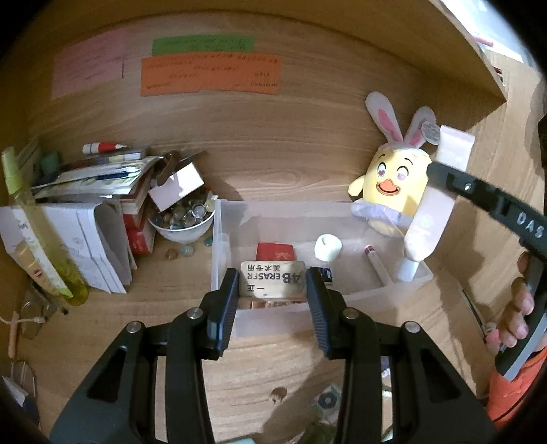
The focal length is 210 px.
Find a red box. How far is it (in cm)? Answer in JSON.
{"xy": [276, 253], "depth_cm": 30.3}
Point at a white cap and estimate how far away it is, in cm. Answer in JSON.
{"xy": [328, 247], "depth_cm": 30.3}
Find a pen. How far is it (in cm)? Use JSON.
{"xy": [376, 265], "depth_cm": 29.8}
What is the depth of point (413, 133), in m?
0.32
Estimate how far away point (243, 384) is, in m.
0.16
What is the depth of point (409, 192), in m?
0.30
